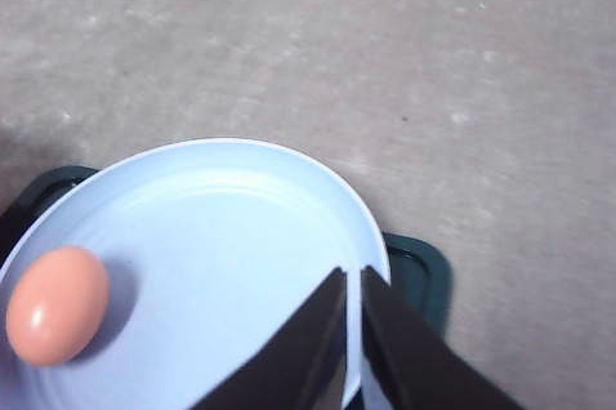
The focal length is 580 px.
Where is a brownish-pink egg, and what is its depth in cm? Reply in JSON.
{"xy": [58, 303], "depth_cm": 27.2}
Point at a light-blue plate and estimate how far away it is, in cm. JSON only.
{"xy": [215, 235], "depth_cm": 34.0}
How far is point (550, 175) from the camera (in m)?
0.389
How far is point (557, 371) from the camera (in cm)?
29.4
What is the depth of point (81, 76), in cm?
45.9
